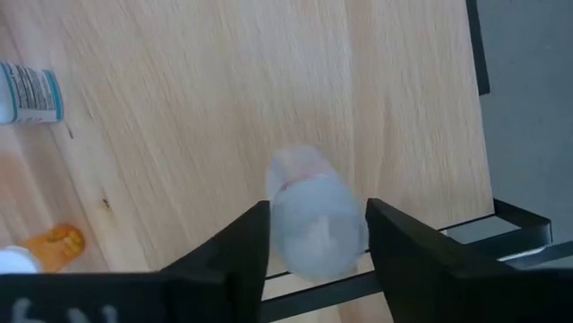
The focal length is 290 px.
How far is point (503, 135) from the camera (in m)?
0.853
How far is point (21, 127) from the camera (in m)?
0.278
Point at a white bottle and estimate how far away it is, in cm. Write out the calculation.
Position in the image: (30, 98)
Edges: (31, 68), (31, 122)
Apparent size = 122 - 68 = 54 px
Real size ~ 4.6 cm
Depth = focal length * real size / apparent size = 290 * 4.6 / 54 = 24.7 cm
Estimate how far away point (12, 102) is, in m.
0.222
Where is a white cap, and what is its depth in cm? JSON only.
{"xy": [19, 261], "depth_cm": 23.3}
